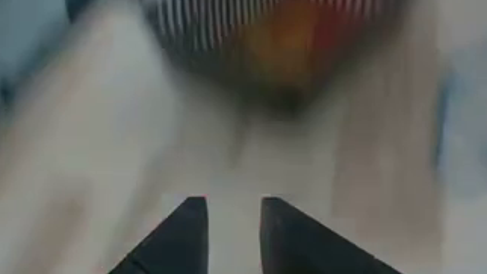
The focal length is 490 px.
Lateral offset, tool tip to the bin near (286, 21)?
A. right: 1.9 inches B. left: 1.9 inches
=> A
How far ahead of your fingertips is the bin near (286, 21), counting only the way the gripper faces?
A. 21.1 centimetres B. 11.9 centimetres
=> A
